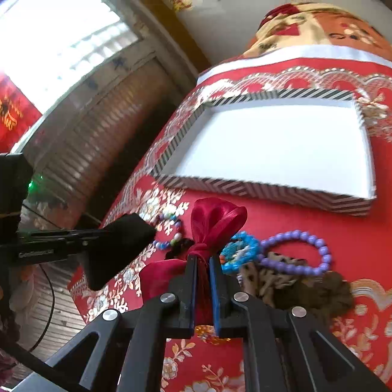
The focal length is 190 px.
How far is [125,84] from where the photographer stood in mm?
521

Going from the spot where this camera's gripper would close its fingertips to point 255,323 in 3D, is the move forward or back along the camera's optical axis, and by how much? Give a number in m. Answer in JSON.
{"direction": "back", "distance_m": 0.070}

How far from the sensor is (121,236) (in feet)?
0.62

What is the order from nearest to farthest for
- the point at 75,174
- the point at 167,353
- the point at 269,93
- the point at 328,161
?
the point at 167,353, the point at 328,161, the point at 269,93, the point at 75,174

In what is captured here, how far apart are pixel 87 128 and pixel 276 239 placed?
55.2 cm

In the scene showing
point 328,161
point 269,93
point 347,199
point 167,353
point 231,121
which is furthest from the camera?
point 231,121

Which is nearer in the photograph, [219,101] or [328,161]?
[328,161]

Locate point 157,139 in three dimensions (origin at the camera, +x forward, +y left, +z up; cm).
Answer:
(50.0, 10.7, 16.1)

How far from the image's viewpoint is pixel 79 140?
1.467 ft

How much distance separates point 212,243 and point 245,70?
18.72 inches

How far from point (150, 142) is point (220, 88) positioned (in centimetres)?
31.7

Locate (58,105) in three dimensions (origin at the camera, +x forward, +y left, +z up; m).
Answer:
(0.369, 0.379, 0.263)

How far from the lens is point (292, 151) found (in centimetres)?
23.5

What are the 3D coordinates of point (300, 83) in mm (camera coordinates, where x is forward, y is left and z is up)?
(298, -218, 247)

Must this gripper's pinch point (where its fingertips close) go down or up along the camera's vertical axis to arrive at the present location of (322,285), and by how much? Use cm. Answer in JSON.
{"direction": "down", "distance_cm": 2.4}

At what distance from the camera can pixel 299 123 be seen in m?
0.26

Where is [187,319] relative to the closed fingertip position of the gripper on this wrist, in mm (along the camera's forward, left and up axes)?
(-61, 6, -2)

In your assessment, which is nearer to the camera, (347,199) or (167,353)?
(347,199)

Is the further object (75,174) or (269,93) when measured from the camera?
(75,174)

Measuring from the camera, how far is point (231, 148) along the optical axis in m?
0.30

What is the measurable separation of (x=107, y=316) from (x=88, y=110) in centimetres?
57.1

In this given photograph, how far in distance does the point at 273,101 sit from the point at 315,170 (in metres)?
0.19

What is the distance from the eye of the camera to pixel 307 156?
21.6 cm

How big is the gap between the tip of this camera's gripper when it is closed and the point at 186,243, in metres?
0.11

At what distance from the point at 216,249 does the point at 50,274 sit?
57.5 centimetres

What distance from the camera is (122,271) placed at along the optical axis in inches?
10.92

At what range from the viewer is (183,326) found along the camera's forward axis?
61 millimetres
